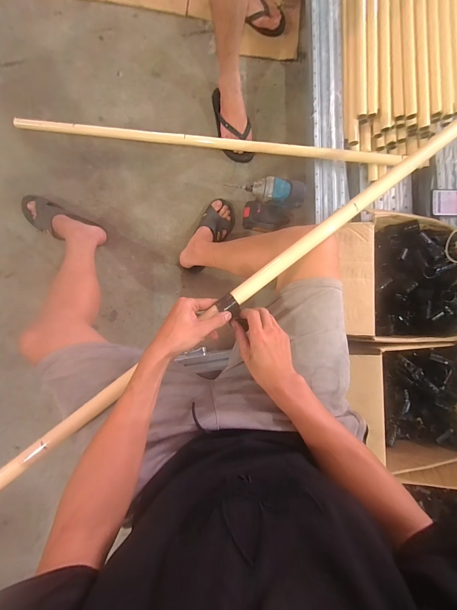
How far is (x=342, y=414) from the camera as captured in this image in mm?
490

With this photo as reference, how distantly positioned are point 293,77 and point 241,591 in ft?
4.110

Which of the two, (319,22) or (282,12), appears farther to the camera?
(282,12)

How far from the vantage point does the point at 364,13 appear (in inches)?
30.43

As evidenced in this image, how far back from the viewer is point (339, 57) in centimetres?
80.5

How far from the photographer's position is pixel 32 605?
0.787 ft

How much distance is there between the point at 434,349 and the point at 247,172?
0.762 m

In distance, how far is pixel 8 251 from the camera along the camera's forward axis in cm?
92.1

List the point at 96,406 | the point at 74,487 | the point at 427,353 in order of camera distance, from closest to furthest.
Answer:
the point at 74,487 < the point at 96,406 < the point at 427,353

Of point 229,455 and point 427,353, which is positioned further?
point 427,353

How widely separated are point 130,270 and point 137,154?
1.257ft

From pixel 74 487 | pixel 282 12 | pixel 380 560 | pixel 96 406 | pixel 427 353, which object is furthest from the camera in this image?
pixel 282 12

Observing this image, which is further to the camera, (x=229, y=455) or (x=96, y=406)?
(x=96, y=406)

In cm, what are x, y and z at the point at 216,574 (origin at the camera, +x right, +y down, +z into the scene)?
(-1.0, 22.1, 24.1)

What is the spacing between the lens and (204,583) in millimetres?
237

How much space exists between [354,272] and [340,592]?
56.2 centimetres

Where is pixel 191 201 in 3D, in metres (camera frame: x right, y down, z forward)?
(-0.120, -0.336, 0.939)

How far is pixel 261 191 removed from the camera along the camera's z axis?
70.8 centimetres

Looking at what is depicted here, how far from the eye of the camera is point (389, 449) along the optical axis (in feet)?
2.548

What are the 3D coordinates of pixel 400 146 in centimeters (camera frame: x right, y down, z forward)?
(51.3, -47.3, 85.8)

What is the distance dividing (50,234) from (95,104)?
451 mm

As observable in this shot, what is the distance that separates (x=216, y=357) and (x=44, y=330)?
1.379 ft

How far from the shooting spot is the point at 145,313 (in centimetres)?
91.3
